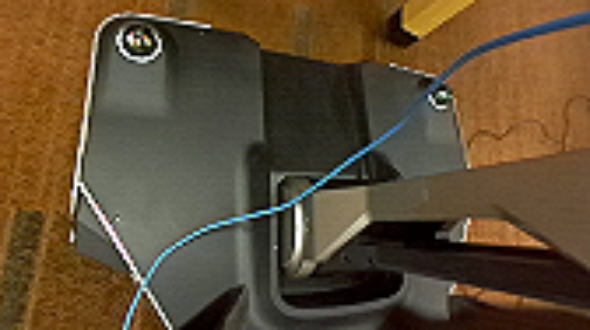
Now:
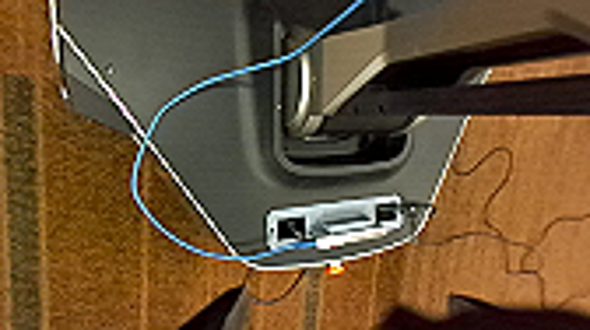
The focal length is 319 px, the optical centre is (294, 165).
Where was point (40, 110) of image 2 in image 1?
[45, 243]
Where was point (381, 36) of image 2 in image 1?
[364, 197]
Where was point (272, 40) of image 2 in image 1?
[269, 185]
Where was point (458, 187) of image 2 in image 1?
hidden
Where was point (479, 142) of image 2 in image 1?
hidden
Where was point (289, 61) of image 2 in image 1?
[284, 210]
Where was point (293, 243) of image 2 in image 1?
out of view
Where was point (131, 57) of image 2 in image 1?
[140, 207]
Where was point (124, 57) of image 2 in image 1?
[134, 207]
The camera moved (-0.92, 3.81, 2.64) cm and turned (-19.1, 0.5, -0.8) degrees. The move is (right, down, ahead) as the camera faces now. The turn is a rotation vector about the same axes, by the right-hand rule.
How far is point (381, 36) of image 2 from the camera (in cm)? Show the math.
Match in image 1: (364, 197)
Lens distortion: small
Without the rotation = (364, 197) rotated by (19.1, -0.5, 0.8) degrees = (363, 90)
Shift in y = 90 - 36 = 54 px
Pixels from centre = 90 - 165 = -75 px
Depth = (focal length * move down - pixels from centre * move ahead) / shift = (319 * 3.81 - (-75) * 2.64) / 54 = (1215.39 - (-198)) / 54 = 1413.39 / 54 = 26.2 cm
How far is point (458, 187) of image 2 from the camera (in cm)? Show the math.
Match in image 1: hidden, so can't triangulate
Depth by eye ~ 104.2 cm
